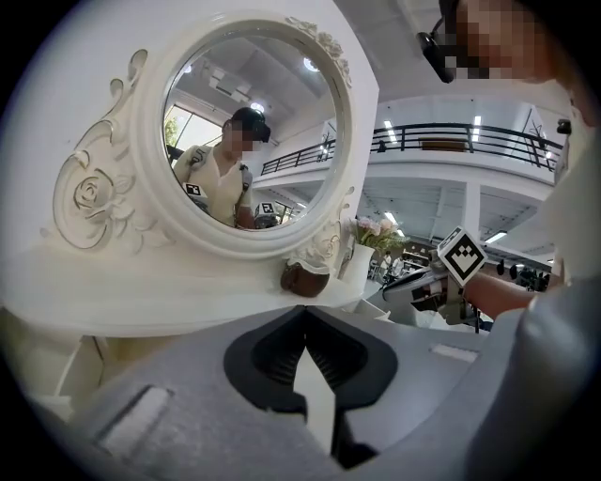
More than 40 centimeters between the camera and the point at (367,123)? Reply YES or NO.
YES.
From where this photo was taken, how far away is the point at (284,322)? Round it.
Approximately 8 centimeters.
How far off is the point at (354,333) from the point at (358,235)? Round it.
Approximately 46 centimeters.
Depth of the point at (381,213) from the viewer? Round it.
Approximately 390 centimeters.
Which is nearer in depth, the point at (358,235) or the point at (354,333)?
The point at (354,333).
How far is the point at (255,295) from where the picture was taken? Round it.
Approximately 23 centimeters.
Estimate how far from the lens the point at (238,328) is. Round it.
Approximately 7 centimeters.
If you measured straight from the point at (381,213) to the point at (284,322) with a ruler, what would you get? Round it.
Approximately 457 centimeters.
